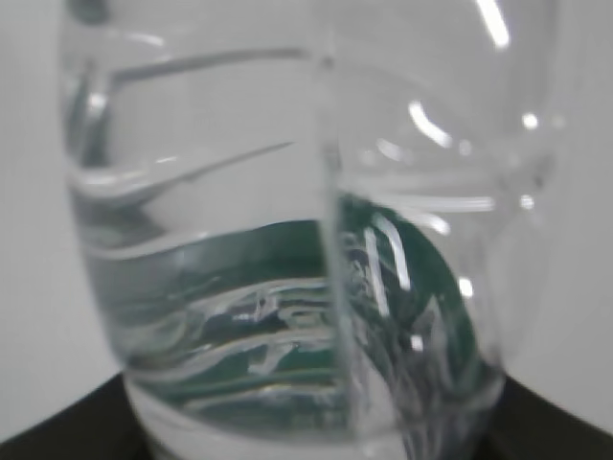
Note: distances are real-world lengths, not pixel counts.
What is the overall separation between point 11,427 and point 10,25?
0.215 meters

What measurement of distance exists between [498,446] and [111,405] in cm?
5.5

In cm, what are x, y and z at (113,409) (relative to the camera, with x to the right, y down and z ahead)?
(-2.9, 2.9, 7.0)

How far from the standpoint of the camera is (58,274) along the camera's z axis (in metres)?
0.289

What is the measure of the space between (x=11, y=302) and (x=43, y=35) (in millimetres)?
166

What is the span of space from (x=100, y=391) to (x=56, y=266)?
24.3cm

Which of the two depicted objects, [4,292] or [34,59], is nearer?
[4,292]

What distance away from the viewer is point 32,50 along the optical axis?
28.3 cm

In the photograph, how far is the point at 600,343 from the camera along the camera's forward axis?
0.838 feet

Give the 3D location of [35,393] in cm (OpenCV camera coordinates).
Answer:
(-14.9, 9.8, 25.8)

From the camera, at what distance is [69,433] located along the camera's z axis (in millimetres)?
64

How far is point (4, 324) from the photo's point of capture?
239 millimetres

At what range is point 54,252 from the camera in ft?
0.940

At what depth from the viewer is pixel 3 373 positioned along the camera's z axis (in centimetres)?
23.5

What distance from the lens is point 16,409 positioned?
241 millimetres
